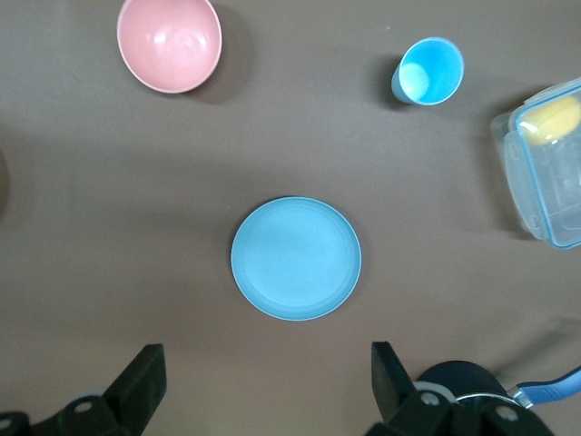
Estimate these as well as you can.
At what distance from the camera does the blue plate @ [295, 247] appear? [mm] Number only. 556
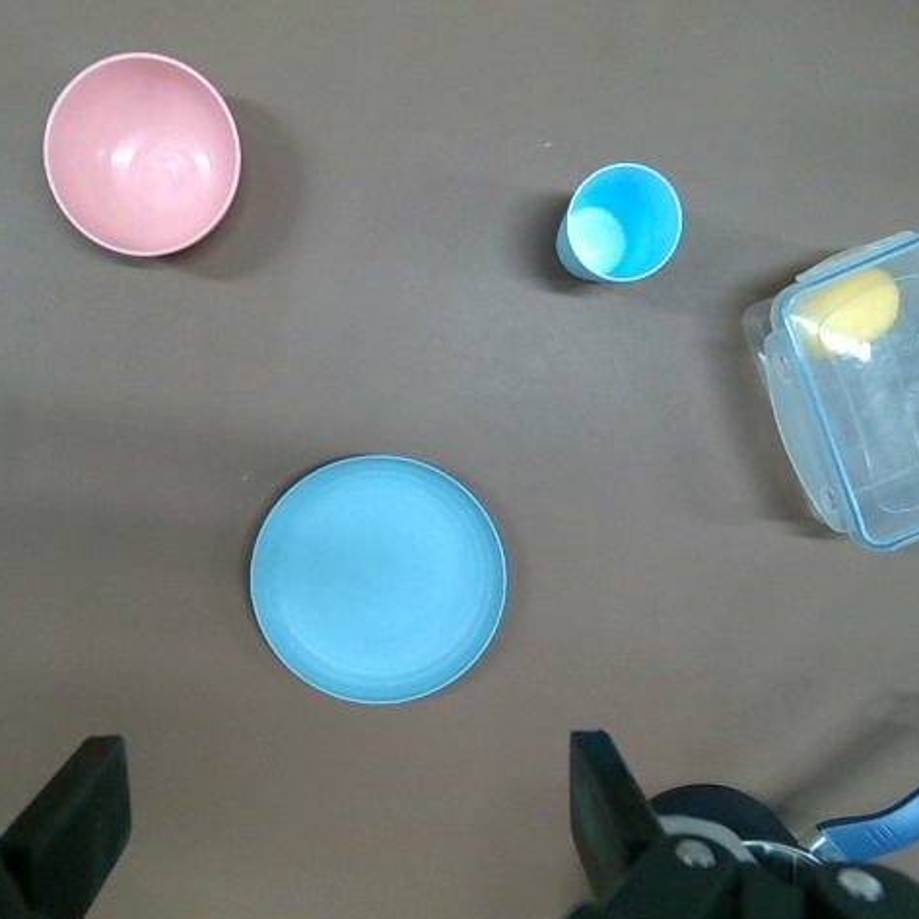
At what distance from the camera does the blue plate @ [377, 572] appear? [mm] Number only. 607
